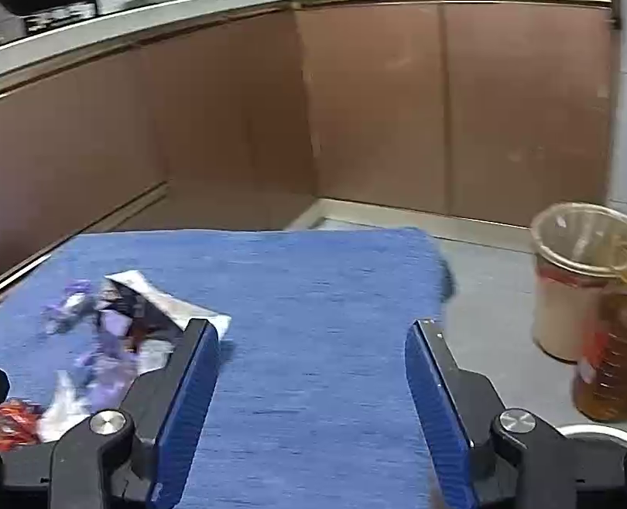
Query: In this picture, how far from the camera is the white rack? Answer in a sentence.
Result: I'd need a view that shows the white rack, and this one doesn't.
Query: Where in the image can you see the amber oil bottle?
Result: 622,358
